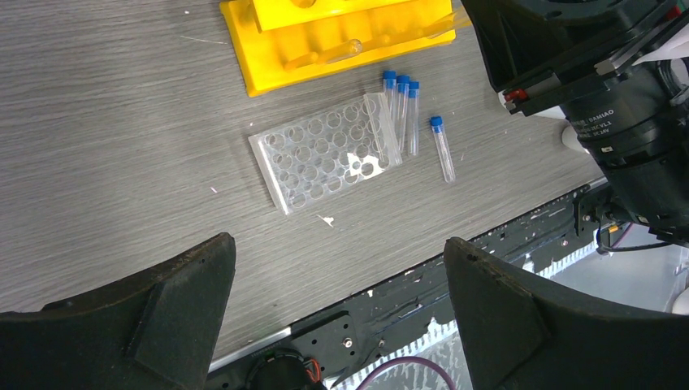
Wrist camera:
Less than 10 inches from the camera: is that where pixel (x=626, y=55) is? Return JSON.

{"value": true}

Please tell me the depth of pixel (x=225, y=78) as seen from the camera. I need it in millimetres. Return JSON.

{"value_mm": 307}

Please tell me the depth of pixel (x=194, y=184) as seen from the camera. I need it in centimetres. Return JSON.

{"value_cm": 31.4}

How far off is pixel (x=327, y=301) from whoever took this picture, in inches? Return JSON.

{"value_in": 15.8}

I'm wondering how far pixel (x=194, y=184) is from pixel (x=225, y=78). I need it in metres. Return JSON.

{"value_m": 0.097}

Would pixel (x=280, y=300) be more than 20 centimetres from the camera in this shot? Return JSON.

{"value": true}

